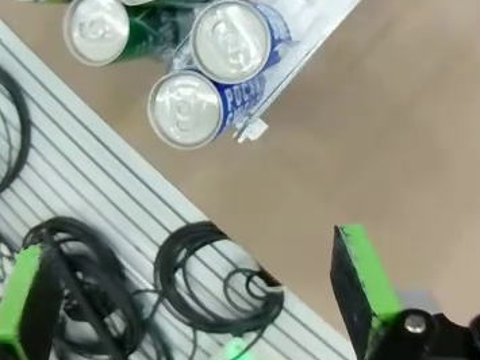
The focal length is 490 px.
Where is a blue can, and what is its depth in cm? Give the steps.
Position in the image: (194, 108)
Endpoints: (202, 145), (207, 78)
Size in the image = √((207 - 202)² + (145 - 78)²) = 67 px
Real size ≈ 4.3 cm
Depth = focal length · real size / size in the image = 490 · 4.3 / 67 = 31.4 cm
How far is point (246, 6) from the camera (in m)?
0.29
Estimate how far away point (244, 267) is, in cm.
63.2
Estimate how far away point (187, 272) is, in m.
0.67
